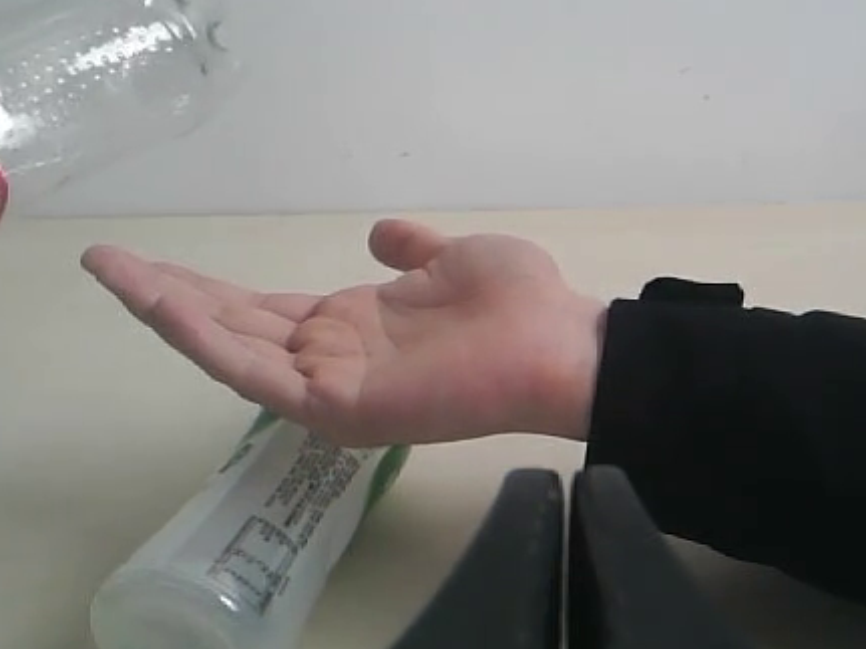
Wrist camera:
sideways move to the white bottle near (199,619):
Left: 110 mm
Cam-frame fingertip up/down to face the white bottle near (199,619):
Down
